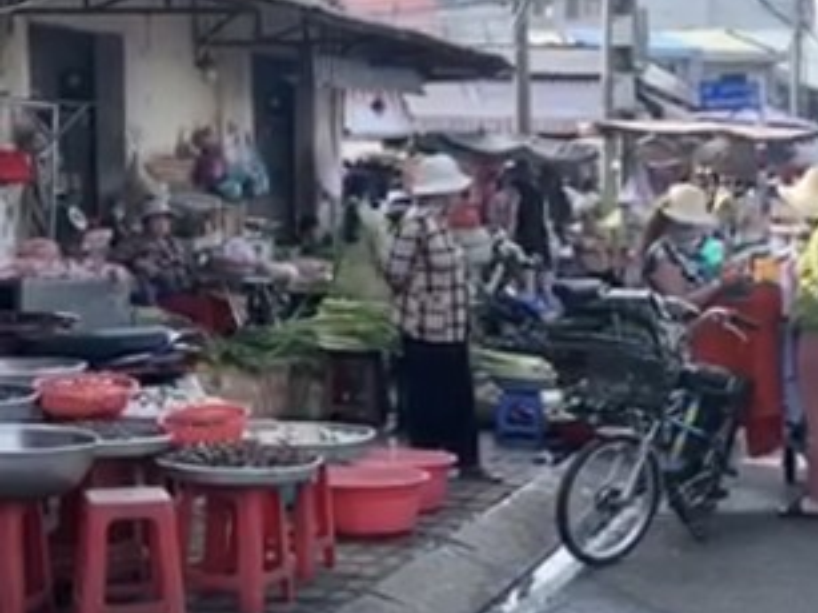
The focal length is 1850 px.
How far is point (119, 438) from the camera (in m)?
7.398
